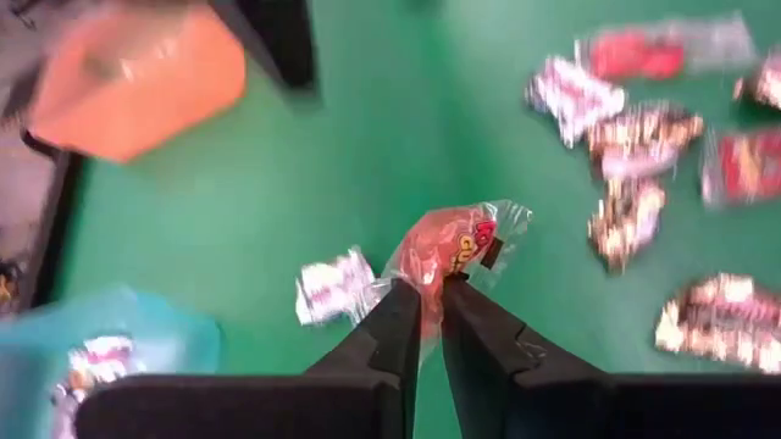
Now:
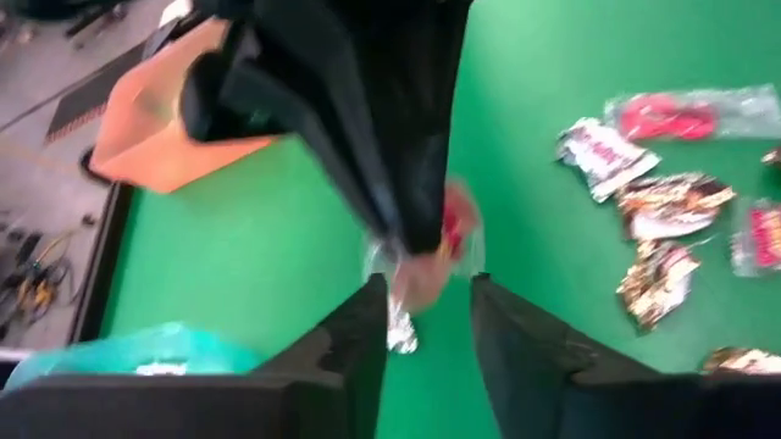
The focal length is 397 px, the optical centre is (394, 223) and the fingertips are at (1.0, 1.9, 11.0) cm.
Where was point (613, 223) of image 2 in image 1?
[583, 162]
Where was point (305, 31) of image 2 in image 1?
out of view
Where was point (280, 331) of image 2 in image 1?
[241, 299]
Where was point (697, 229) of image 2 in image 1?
[666, 164]
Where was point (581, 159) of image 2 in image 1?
[550, 99]
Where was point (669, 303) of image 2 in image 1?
[639, 241]
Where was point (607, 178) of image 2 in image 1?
[576, 117]
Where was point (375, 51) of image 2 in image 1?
out of view
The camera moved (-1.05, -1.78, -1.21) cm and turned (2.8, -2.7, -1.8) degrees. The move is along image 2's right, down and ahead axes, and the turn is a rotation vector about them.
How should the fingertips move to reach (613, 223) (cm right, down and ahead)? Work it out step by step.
Same point in image 1: (583, 162)
Lens distortion: small
Corrected for the turn = (583, 162) rotated by (-2.8, 2.7, 1.8) degrees = (607, 187)
Disparity in y = 187 - 223 = -36 px
Pixels from centre = 187 - 223 = -36 px
Depth = (focal length * move down - pixels from centre * move ahead) / disparity = (397 * (-1.78) - (-36) * (-1.21)) / (-36) = (-706.66 - 43.56) / (-36) = -750.22 / (-36) = 20.8 cm
Right of the camera ≈ 11.6 cm
Down from the camera ≈ 0.0 cm
Offset = (right, down, depth) - fingertips = (11.6, 0.0, 20.8) - (1.0, 1.9, 11.0) = (10.6, -1.9, 9.8) cm
Between the fingers? no
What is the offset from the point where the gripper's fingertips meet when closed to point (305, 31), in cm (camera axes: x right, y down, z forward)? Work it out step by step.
Same point in image 1: out of view, so can't triangulate
Depth by eye ≈ 9.8 cm
Right of the camera = (x - centre x) * depth / focal length = (305 - 394) * 9.8 / 397 = -2.2 cm
Down from the camera = (y - centre y) * depth / focal length = (31 - 223) * 9.8 / 397 = -4.7 cm
Offset = (right, down, depth) - fingertips = (-2.2, -4.7, 9.8) - (1.0, 1.9, 11.0) = (-3.2, -6.6, -1.2) cm
Between the fingers? no
